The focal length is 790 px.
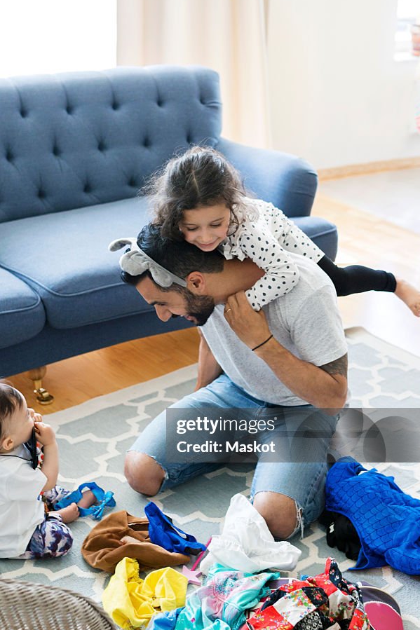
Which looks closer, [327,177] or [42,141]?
[42,141]

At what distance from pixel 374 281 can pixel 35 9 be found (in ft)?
6.91

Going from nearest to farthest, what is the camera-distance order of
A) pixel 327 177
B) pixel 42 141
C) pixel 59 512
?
pixel 59 512 → pixel 42 141 → pixel 327 177

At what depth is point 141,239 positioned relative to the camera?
1775 millimetres

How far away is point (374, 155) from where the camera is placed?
5180 millimetres

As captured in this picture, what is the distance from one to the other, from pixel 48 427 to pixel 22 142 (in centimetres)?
128

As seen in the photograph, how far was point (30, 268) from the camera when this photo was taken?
244 cm

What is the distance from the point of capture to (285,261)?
1808 mm

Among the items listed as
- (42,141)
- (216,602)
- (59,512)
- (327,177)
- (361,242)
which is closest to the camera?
(216,602)

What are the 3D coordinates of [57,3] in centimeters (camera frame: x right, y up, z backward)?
(-68, 140, -356)

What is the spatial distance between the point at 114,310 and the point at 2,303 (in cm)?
36

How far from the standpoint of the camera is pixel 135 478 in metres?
2.09

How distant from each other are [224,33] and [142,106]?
1.30m

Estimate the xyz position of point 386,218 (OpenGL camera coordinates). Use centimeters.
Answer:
(95, 52, -424)

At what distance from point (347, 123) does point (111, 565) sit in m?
3.79

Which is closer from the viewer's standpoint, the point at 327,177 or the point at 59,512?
the point at 59,512

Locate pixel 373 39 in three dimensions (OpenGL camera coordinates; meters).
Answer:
(1.00, 1.69, -4.86)

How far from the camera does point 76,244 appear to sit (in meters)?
2.56

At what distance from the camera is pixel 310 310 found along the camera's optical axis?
1.83m

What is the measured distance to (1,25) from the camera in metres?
3.45

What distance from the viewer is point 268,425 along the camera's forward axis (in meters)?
2.06

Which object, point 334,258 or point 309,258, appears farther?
point 334,258

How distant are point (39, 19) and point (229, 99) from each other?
3.88 ft
